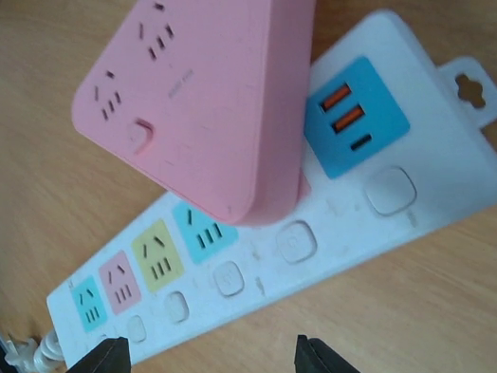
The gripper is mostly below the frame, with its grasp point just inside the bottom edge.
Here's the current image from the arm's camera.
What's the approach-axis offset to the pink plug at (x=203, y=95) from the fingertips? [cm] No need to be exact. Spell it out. Eight centimetres.
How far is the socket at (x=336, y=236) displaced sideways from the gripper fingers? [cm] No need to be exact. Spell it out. Right: five centimetres.
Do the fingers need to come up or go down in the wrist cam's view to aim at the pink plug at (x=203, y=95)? Up.
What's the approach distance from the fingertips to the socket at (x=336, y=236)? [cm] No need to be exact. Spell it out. Six centimetres.
